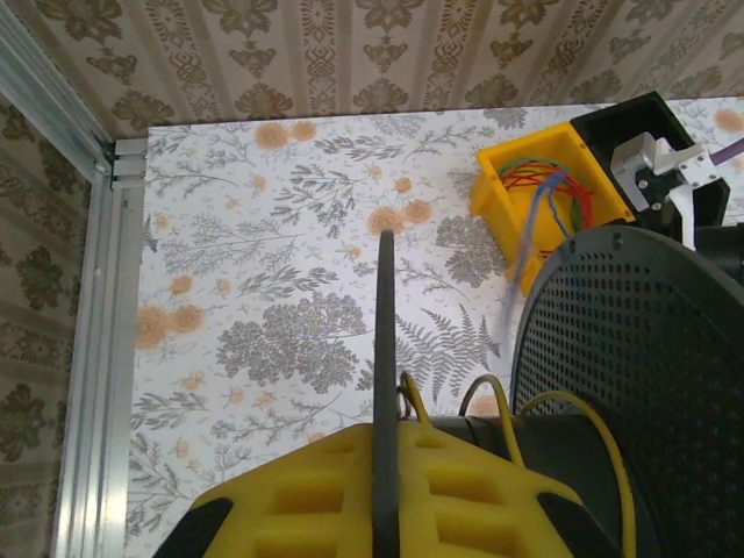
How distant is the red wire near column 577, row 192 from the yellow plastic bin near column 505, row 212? About 104 millimeters, straight-line.
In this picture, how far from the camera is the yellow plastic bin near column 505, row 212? Roughly 460 millimeters.
